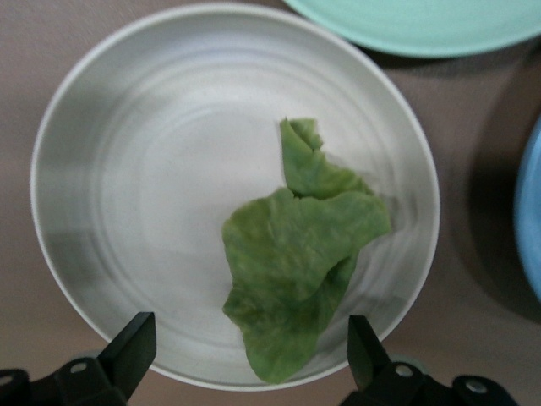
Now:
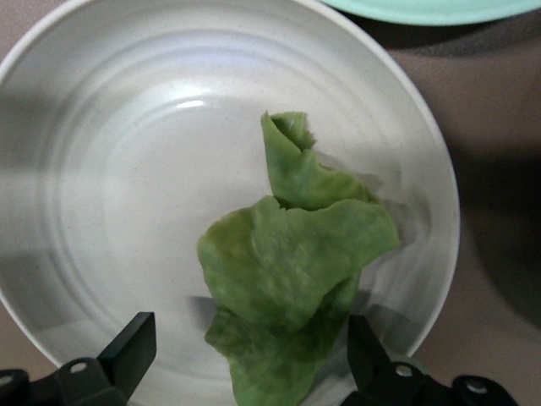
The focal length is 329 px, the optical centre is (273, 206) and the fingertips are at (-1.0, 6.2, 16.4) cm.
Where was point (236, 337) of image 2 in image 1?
[250, 308]
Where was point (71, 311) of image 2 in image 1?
[105, 284]
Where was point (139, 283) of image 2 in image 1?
[166, 261]
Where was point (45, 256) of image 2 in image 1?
[86, 236]
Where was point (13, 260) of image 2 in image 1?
[61, 238]
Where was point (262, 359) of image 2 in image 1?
[273, 326]
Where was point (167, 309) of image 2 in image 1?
[189, 284]
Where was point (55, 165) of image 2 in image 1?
[100, 157]
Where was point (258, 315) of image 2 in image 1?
[271, 287]
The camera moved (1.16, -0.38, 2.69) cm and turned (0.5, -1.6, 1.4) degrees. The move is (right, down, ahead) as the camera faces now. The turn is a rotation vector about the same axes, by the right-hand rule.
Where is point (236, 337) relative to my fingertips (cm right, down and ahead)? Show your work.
Match in image 1: (250, 308)
Lens distortion: small
With the camera's turn undone = (250, 308) rotated by (-0.5, 1.6, -1.4) degrees = (262, 311)
Shift in x = 262 - 236 = 26 px
Pixels from centre = 262 - 273 = -11 px
Depth = (focal length * move right - pixels from centre * move ahead) / shift = (329 * 1.16 - (-11) * 2.69) / 26 = (381.64 - (-29.59)) / 26 = 411.23 / 26 = 15.8 cm
Right of the camera = (x - centre x) * depth / focal length = (236 - 273) * 15.8 / 329 = -1.8 cm
Down from the camera = (y - centre y) * depth / focal length = (337 - 206) * 15.8 / 329 = 6.3 cm
Offset = (right, down, depth) - fingertips = (-1.8, 6.3, 15.8) - (-1.0, 6.2, 16.4) = (-0.8, 0.1, -0.6) cm
Between the fingers? yes
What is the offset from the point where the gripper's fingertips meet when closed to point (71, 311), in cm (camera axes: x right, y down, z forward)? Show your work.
Match in image 1: (105, 284)
Lens distortion: small
With the camera's turn undone = (105, 284) rotated by (-0.5, 1.6, -1.4) degrees = (118, 290)
Shift in x = 118 - 71 = 47 px
Pixels from centre = 118 - 273 = -155 px
Depth = (focal length * move right - pixels from centre * move ahead) / shift = (329 * 1.16 - (-155) * 2.69) / 47 = (381.64 - (-416.95)) / 47 = 798.59 / 47 = 17.0 cm
Right of the camera ~ -10.6 cm
Down from the camera ~ 5.5 cm
Offset = (right, down, depth) - fingertips = (-10.6, 5.5, 17.0) - (-1.0, 6.2, 16.4) = (-9.6, -0.7, 0.6) cm
Between the fingers? no
